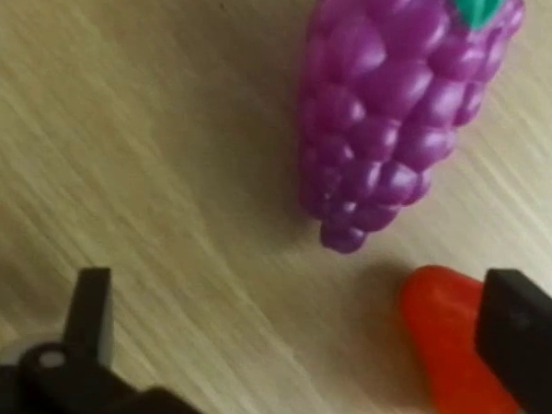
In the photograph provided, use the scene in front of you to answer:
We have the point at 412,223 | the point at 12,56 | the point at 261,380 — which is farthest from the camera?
the point at 412,223

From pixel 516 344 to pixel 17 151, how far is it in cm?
12.2

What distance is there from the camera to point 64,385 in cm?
10.3

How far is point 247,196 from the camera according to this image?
7.25 inches

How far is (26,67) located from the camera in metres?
0.162

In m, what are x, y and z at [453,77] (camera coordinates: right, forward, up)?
(0.040, 0.162, 0.029)

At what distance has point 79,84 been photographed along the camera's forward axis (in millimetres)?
167

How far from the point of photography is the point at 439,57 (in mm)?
159

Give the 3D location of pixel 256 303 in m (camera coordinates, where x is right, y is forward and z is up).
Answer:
(-0.006, 0.184, -0.026)

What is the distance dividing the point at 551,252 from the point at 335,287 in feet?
0.243

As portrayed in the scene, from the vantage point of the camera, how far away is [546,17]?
226 mm

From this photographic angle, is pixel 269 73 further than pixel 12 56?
Yes

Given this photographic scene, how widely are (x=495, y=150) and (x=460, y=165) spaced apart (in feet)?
0.044

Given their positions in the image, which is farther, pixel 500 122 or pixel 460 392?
pixel 500 122

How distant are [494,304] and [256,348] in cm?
6.1

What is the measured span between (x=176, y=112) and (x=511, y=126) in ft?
0.346

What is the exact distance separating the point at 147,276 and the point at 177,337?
0.059ft

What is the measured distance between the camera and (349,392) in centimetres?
19.4

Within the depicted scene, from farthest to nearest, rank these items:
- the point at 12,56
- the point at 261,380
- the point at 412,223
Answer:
the point at 412,223 > the point at 261,380 > the point at 12,56

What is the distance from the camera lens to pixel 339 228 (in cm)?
17.6

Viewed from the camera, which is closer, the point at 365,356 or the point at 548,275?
the point at 365,356

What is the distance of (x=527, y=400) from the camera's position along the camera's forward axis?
0.484 feet

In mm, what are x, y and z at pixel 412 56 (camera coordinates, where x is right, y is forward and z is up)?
(30, 158, 34)
